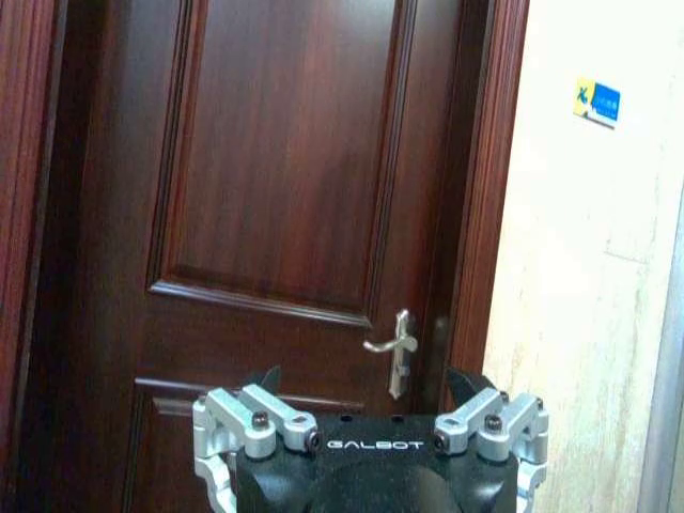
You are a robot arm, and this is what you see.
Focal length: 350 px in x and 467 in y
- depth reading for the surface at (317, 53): 72 cm.
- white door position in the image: White door not visible.
